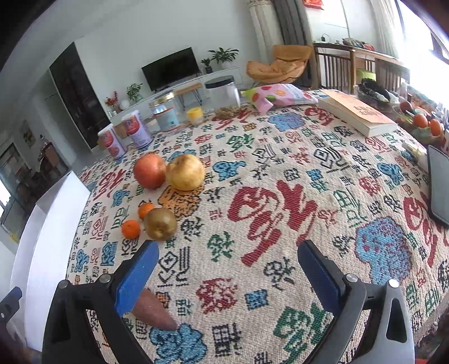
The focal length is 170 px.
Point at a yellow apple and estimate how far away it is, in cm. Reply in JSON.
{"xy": [184, 172], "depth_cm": 26.4}
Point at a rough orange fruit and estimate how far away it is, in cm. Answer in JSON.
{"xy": [130, 228], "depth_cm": 24.3}
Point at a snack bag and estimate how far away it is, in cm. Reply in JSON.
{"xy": [264, 97], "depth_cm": 41.0}
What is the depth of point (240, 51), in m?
2.077
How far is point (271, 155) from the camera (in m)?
0.308
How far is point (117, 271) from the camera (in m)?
0.070
